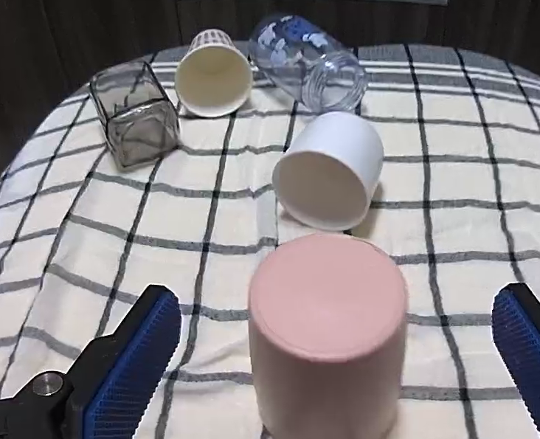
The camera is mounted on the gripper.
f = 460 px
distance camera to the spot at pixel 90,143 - 16.4 inches.
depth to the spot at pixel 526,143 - 14.4 inches.
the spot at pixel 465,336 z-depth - 9.8 inches.
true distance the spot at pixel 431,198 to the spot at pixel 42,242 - 12.2 inches.
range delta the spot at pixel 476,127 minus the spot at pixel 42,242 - 2.1 inches.
